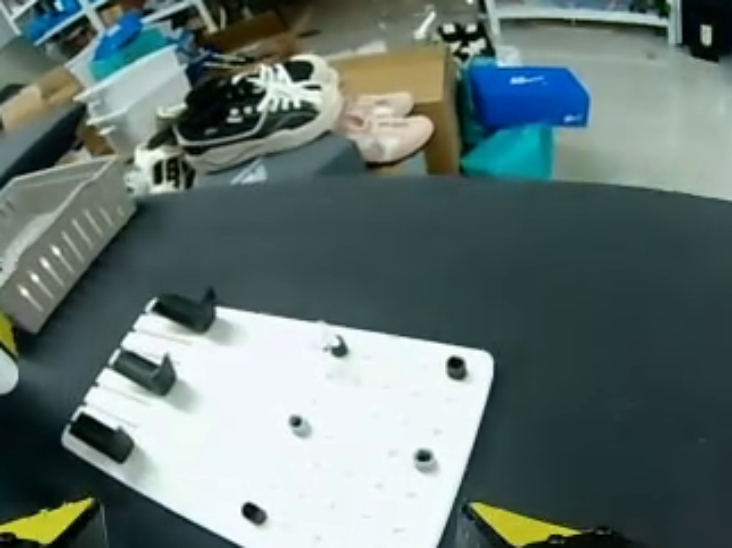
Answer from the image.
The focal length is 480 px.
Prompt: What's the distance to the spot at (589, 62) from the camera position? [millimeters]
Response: 2189

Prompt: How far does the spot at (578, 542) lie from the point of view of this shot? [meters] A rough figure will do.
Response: 0.08

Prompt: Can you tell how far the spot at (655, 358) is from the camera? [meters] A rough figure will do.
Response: 0.26

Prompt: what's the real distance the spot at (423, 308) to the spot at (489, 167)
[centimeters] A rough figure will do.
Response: 94

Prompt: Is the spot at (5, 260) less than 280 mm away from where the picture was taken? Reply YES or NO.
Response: NO

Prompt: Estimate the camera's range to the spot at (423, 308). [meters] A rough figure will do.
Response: 0.33

